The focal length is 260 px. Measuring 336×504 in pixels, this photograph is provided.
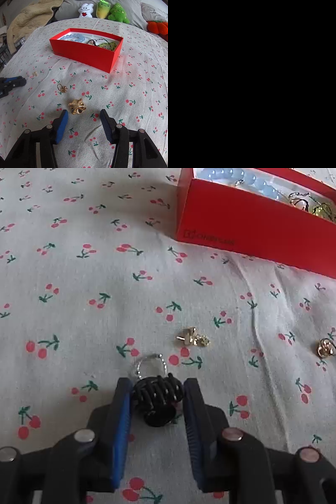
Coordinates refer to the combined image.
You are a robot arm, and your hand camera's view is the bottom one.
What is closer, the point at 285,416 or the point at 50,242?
the point at 285,416

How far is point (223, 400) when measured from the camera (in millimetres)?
133

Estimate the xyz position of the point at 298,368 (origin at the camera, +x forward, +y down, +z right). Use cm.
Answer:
(15.1, 2.1, 8.4)

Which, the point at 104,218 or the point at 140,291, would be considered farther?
the point at 104,218

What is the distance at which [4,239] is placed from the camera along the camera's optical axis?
6.39 inches

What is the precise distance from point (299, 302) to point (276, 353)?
0.057 metres

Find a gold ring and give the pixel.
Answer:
(327, 347)

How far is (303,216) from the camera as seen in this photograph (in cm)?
15.9

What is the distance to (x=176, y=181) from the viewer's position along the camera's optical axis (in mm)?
236

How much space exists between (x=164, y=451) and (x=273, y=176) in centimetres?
25.5

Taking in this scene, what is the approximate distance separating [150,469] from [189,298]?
102 millimetres

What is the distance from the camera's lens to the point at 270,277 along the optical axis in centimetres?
18.7

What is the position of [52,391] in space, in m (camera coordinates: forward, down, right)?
(0.120, 0.029, -0.058)

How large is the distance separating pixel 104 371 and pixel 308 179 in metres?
0.267

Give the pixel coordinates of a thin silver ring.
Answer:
[150,361]

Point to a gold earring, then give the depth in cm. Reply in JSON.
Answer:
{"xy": [192, 339], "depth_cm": 14.8}

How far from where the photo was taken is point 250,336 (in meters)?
0.156

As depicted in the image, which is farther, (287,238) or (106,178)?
(106,178)

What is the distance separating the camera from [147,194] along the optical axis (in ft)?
0.702

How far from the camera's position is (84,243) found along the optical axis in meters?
0.168
